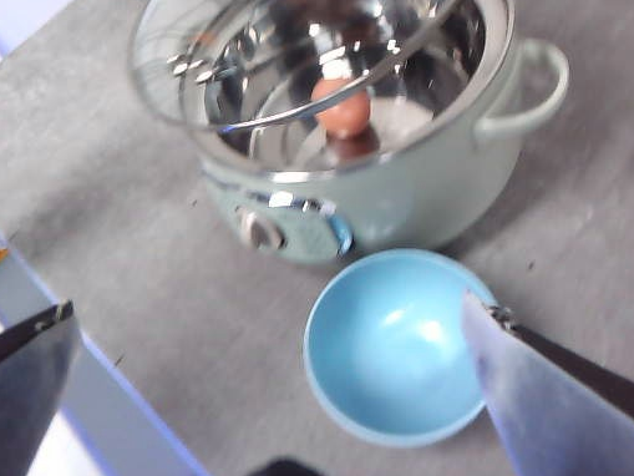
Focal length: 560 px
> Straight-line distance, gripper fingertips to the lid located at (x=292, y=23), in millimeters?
About 375 millimeters.
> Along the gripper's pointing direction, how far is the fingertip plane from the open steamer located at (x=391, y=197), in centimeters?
About 20.8 centimeters.
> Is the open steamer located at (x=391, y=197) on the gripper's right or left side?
Right.
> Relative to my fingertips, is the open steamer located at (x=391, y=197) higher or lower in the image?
Higher.
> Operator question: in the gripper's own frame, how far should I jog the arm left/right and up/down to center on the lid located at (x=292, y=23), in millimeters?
Right 14 millimeters / up 47 millimeters.
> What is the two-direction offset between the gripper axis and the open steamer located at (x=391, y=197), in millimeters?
Right 71 millimeters / down 46 millimeters.
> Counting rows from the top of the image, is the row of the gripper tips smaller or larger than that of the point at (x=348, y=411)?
Smaller.
